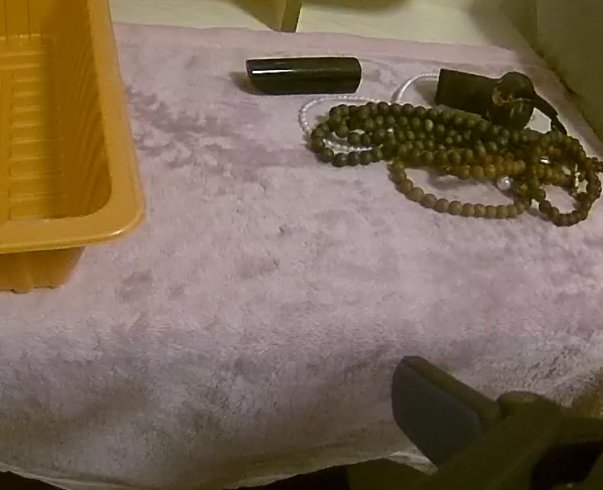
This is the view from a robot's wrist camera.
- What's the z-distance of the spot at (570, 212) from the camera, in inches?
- around 14in
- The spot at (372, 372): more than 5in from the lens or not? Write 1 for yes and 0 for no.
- 1
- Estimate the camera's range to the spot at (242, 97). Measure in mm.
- around 368mm
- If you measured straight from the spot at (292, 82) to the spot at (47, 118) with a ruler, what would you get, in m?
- around 0.15m
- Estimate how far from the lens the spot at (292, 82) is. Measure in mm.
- around 372mm
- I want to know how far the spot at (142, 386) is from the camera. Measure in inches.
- around 10in
